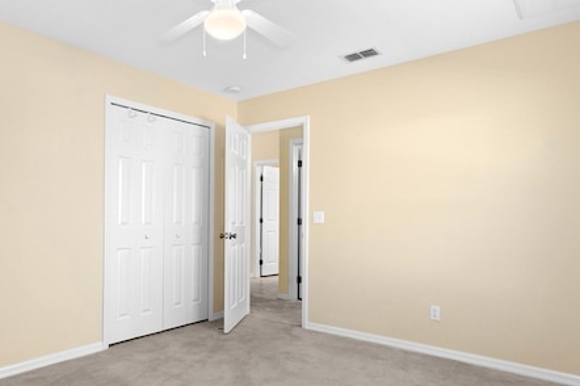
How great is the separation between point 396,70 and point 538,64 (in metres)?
1.08

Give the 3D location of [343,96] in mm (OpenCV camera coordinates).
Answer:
(503, -936, 4206)

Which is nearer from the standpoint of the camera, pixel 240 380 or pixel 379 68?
pixel 240 380

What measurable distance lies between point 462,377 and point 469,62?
7.97 ft

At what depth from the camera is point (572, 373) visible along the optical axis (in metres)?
2.98

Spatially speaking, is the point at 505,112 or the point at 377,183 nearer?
the point at 505,112

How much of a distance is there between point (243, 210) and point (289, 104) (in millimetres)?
1261

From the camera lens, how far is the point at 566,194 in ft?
10.1

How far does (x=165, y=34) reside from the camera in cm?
241

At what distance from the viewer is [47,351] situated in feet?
9.72

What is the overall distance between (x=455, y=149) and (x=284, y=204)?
2934 millimetres

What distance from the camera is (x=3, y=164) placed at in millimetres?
2783

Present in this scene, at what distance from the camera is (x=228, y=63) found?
148 inches

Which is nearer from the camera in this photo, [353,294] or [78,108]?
[78,108]

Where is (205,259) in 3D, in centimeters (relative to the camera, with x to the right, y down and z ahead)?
(-94, 74, 446)

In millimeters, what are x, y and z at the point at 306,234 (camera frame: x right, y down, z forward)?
(157, 441, 4345)

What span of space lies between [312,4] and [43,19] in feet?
6.12

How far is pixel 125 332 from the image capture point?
3559 millimetres

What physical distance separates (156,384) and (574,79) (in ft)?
11.7

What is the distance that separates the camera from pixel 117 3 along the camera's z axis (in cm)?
267

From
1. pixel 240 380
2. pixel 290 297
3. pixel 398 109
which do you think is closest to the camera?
pixel 240 380

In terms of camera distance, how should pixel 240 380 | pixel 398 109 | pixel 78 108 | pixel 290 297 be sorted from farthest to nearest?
pixel 290 297
pixel 398 109
pixel 78 108
pixel 240 380

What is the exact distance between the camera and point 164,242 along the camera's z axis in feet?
13.1
